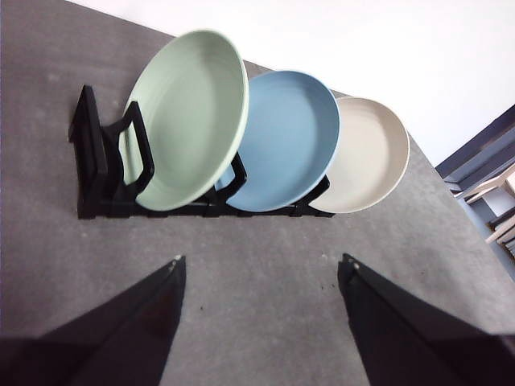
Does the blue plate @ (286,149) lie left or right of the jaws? right
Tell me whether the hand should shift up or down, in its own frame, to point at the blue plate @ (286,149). down
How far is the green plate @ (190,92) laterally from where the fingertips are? 8.6 centimetres to the left
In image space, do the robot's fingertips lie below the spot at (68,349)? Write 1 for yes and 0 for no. 0
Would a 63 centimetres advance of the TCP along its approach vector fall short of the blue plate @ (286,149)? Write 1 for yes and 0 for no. 0
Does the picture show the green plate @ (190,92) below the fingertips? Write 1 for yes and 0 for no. 0
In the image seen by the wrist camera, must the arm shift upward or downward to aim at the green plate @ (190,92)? up
